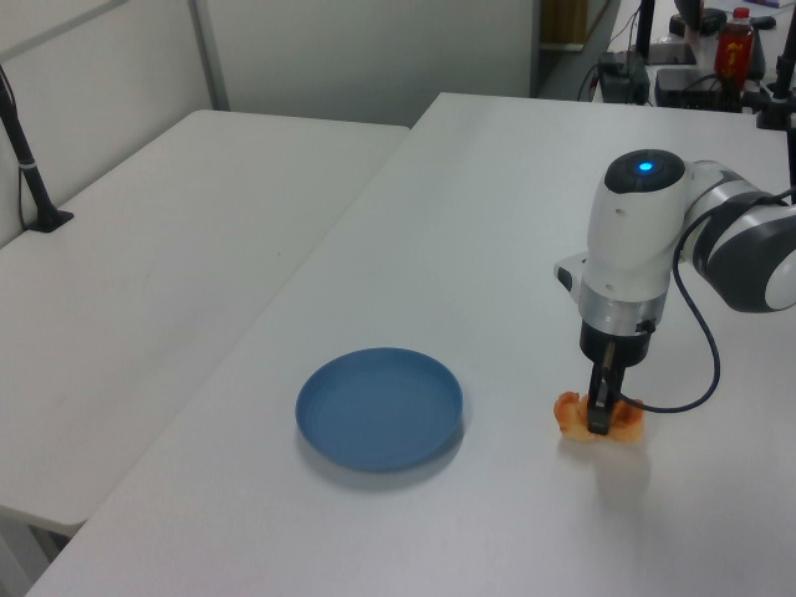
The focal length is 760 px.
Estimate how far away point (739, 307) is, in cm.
71.2
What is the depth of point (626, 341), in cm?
80.2
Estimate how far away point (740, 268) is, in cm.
68.2
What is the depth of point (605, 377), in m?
0.84
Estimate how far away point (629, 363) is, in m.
0.82
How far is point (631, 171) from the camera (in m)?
0.71
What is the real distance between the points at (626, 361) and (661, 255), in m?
0.14
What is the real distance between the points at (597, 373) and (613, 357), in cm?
3.3
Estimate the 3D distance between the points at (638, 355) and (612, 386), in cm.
4.7
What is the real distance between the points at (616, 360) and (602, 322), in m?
0.06
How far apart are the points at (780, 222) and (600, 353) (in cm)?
22.9
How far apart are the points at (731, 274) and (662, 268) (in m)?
0.07
